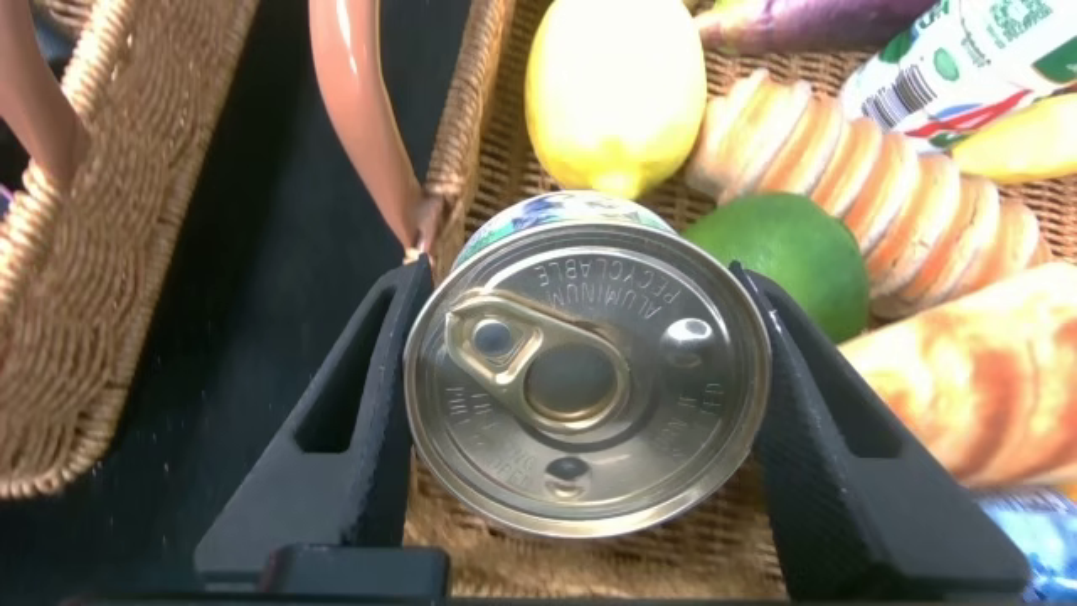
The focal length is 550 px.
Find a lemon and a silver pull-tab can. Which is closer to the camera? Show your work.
Lemon: pixel (615, 76), depth ≈ 17.2 cm
Silver pull-tab can: pixel (588, 388), depth ≈ 10.5 cm
Comparison: 10.5 < 17.2
Answer: silver pull-tab can
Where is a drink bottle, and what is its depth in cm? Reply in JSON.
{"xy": [960, 49], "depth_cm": 18.4}
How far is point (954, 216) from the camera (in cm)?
19.6
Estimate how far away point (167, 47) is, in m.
0.172
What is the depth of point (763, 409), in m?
0.106
